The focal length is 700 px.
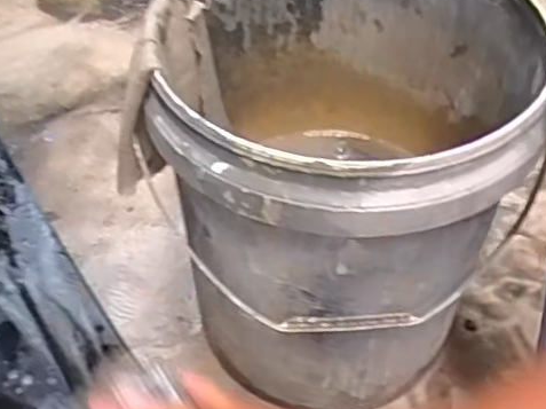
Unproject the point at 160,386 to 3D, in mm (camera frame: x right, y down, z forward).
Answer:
(-69, 112, 427)

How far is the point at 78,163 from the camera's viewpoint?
0.958 meters

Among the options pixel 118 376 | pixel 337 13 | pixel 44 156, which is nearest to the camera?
pixel 118 376

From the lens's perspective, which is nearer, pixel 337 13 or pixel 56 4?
pixel 337 13

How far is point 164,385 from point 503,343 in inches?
18.26

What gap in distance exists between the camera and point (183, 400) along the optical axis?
0.421 meters

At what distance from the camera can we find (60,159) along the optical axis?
0.962 metres

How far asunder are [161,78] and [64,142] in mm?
552

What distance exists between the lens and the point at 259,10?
0.664m

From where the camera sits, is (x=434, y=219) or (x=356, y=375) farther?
(x=356, y=375)

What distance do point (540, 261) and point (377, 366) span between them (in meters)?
0.311

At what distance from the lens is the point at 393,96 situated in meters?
0.732

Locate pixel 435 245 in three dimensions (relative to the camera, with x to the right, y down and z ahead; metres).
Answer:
(0.118, 0.030, 0.512)

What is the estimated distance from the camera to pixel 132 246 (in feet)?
2.789

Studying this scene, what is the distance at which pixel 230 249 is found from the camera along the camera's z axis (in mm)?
544

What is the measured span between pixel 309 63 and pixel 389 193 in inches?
12.68

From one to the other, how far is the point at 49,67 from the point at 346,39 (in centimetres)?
58.9

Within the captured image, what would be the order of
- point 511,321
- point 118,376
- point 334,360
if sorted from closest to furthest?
1. point 118,376
2. point 334,360
3. point 511,321

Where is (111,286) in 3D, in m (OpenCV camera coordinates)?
(-0.189, 0.097, 0.810)

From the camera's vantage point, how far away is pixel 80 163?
0.956 m

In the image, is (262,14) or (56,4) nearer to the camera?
(262,14)

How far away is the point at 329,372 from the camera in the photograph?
632 millimetres
